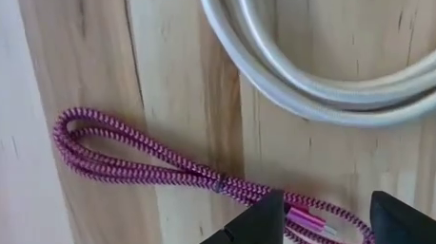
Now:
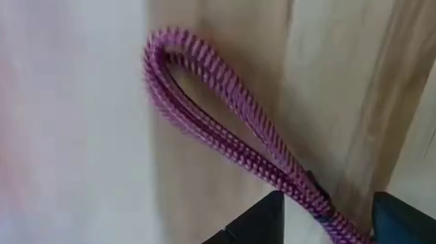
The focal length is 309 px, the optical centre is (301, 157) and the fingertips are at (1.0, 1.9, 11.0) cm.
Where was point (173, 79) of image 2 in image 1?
[82, 145]
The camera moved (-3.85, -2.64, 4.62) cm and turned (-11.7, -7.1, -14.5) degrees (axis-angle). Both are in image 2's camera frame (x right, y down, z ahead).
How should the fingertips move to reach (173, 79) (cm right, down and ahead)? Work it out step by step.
In image 1: (82, 145)
Lens distortion: too large to triangulate
Depth ≈ 9.9 cm
Right of the camera = (x − centre x) × depth ÷ focal length = (173 − 301) × 9.9 ÷ 309 = -4.1 cm
Down from the camera = (y − centre y) × depth ÷ focal length = (79 − 157) × 9.9 ÷ 309 = -2.5 cm
Offset = (right, down, depth) − fingertips = (-4.1, -2.5, 9.9) − (1.0, 1.9, 11.0) = (-5.1, -4.4, -1.1) cm
If I closed now, would that point be between the fingertips? no
